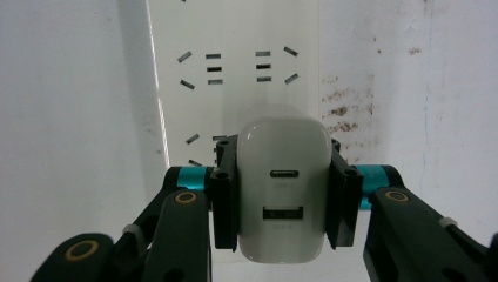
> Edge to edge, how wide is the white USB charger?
about 2.9 centimeters
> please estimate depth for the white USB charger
about 8.6 centimeters
